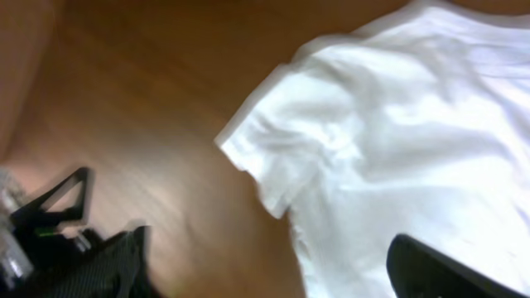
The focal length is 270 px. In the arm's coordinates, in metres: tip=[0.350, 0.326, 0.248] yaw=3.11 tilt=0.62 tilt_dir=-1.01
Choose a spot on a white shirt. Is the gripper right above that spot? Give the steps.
White shirt: at (376, 136)
Spot straight below the gripper: (340, 191)
Error right in the picture ≈ 0.043 m
Error up in the picture ≈ 0.065 m
Picture right, in the arm's axes = (cos(yaw), sin(yaw)) = (cos(3.11), sin(3.11)) = (-1.000, 0.032)
Picture up, in the arm's axes = (-sin(yaw), cos(yaw)) = (-0.032, -1.000)
Move = error right * picture right + error up * picture up = 0.043 * (-1.000, 0.032) + 0.065 * (-0.032, -1.000) = (-0.045, -0.064) m
Goal = tip + move = (0.350, 0.326) + (-0.045, -0.064) = (0.305, 0.262) m
Distance to move = sqrt((-0.045)^2 + (-0.064)^2) = 0.078 m
Lined up (within 0.02 m)? 0.078 >= 0.02, so no
